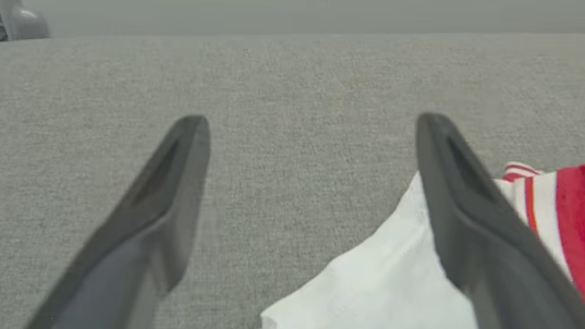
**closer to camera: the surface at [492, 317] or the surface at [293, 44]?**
The surface at [492, 317].

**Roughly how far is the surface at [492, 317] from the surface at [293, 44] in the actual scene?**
33 centimetres.

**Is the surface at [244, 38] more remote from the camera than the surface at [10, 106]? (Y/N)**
Y.

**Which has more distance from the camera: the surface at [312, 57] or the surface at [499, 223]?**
The surface at [312, 57].

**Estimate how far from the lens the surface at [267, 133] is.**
30 centimetres.

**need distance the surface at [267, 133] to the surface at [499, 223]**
23 centimetres.

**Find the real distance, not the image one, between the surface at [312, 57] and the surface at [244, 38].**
6 centimetres.

